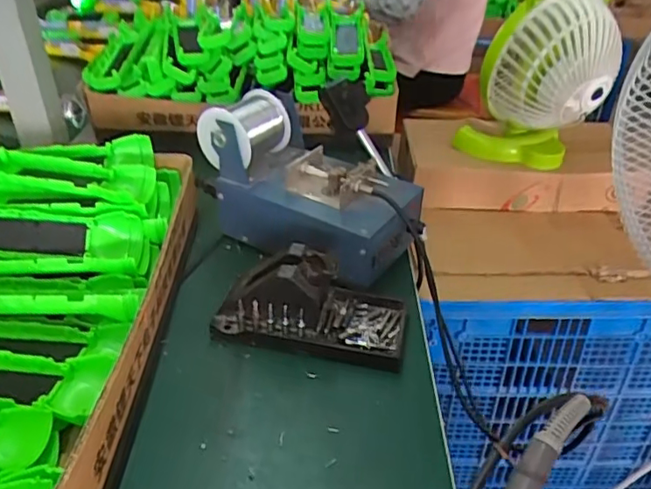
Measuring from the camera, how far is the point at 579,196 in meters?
1.023

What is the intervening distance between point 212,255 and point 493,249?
0.638m

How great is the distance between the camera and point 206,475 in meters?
0.386

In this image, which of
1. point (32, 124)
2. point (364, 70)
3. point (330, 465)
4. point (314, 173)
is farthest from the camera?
point (364, 70)

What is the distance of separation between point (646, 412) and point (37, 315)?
3.040ft

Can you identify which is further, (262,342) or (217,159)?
(217,159)

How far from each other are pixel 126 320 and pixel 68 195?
0.153 m

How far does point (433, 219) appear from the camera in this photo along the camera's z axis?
102.0 centimetres

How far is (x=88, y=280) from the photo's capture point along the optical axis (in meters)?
0.486

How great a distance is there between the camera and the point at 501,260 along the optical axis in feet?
3.501

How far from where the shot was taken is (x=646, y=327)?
33.39 inches

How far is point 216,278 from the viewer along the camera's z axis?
55.5 cm

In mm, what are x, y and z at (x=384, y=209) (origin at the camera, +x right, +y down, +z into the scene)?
(54, -32, 529)

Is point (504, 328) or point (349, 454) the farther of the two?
point (504, 328)

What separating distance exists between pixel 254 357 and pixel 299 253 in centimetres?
9.3

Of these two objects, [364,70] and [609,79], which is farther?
[609,79]

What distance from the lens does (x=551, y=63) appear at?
905 mm

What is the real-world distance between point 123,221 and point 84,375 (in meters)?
0.159

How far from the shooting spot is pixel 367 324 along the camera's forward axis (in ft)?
1.620

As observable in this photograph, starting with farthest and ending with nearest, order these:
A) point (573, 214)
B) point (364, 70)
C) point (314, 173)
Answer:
1. point (573, 214)
2. point (364, 70)
3. point (314, 173)

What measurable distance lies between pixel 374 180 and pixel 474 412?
55.1cm

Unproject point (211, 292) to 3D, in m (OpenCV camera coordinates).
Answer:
(-0.106, 0.044, 0.534)

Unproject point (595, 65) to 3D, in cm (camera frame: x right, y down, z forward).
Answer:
(41.4, -27.5, 88.2)
